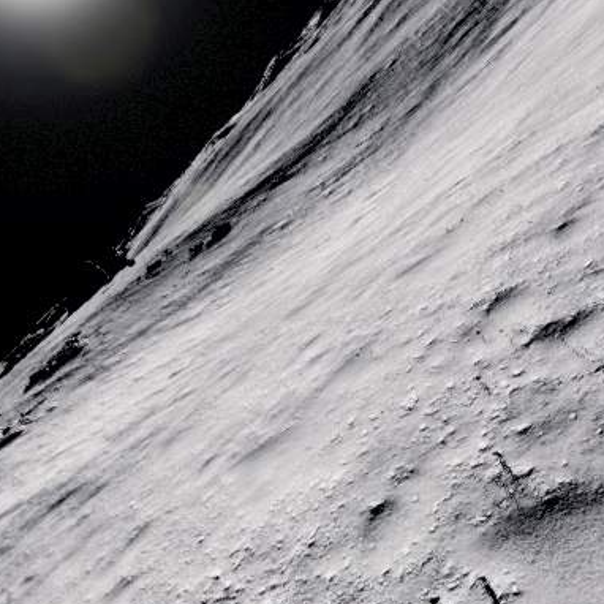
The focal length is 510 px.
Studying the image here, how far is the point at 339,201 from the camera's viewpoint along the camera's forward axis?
26994mm

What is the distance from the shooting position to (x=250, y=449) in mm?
7179

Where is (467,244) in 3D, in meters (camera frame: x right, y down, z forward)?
(2.49, -0.92, 8.14)

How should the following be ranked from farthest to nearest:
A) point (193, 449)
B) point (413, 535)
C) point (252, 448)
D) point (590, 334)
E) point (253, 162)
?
1. point (253, 162)
2. point (193, 449)
3. point (252, 448)
4. point (590, 334)
5. point (413, 535)

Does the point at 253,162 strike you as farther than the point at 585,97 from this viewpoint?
Yes

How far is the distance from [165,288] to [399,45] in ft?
106

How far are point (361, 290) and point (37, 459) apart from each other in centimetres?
1568

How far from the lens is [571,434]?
13.0 ft

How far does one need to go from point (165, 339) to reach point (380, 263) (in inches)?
648

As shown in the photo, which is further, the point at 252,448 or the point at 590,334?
the point at 252,448

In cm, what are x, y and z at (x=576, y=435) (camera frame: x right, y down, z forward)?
(191, 93, 392)

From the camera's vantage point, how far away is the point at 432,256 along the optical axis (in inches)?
346

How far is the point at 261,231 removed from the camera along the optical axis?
3439 cm

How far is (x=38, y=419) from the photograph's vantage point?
83.1ft

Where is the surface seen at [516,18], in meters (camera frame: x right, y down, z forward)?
(11.38, -15.39, 28.00)

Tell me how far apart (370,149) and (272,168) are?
63.8ft

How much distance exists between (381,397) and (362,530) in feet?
5.85

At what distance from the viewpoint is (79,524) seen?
971 centimetres

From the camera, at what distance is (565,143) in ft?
29.2

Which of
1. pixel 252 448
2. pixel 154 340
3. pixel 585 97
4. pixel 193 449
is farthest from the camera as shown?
pixel 154 340

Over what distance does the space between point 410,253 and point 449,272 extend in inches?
92.6

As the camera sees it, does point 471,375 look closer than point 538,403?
No

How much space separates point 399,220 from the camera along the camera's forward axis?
1325 centimetres
